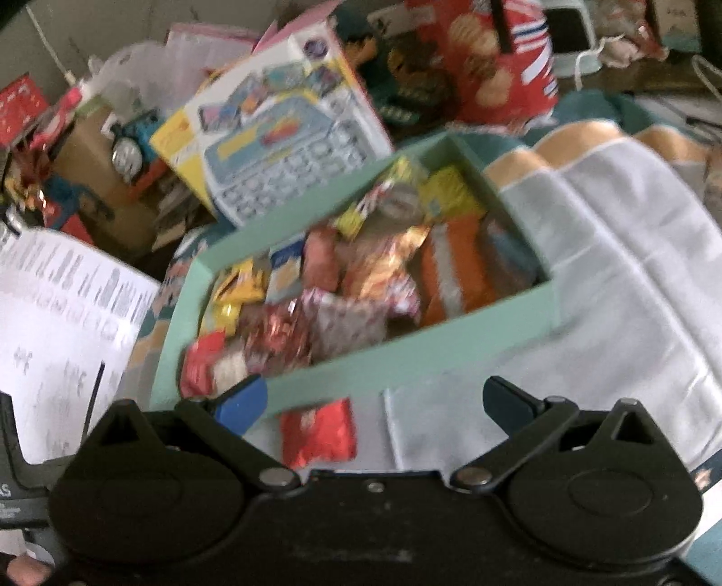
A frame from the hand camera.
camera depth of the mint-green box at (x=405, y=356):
21.9cm
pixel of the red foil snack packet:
(x=317, y=433)
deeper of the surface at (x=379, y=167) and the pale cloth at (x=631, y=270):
The surface at (x=379, y=167)
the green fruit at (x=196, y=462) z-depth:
Can't see any green fruit
